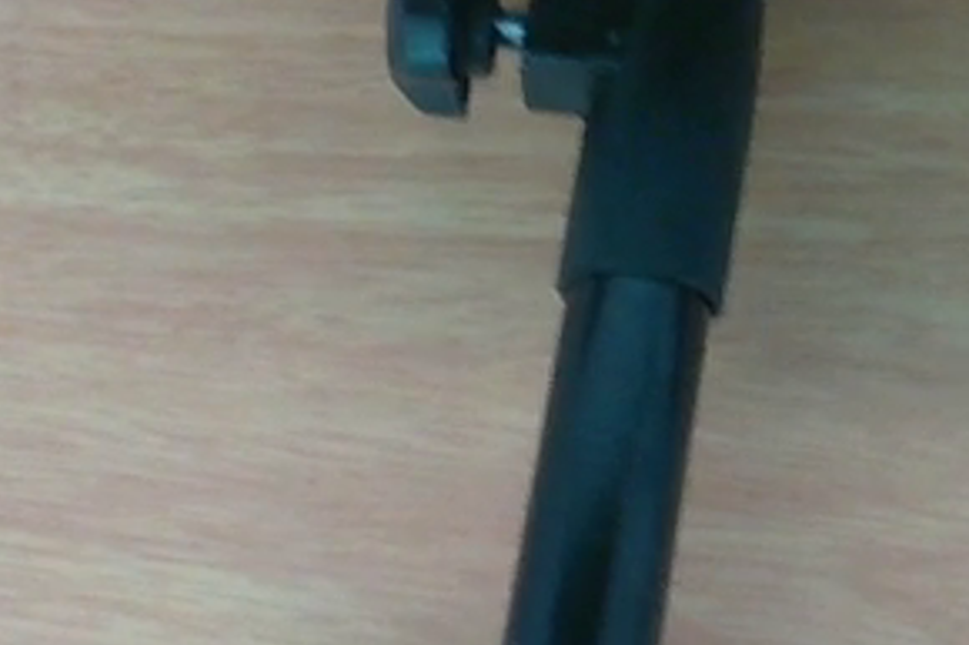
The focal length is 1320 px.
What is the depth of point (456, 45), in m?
0.172
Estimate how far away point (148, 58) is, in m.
0.234
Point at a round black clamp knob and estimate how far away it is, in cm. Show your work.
Position in the image: (446, 8)
Edge pixels: (389, 20), (499, 20)
Apparent size = 499 - 389 = 110 px
True size ≈ 1.5 cm
Depth = focal length × true size / apparent size = 1320 × 1.5 / 110 = 18.0 cm
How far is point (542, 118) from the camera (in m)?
0.214
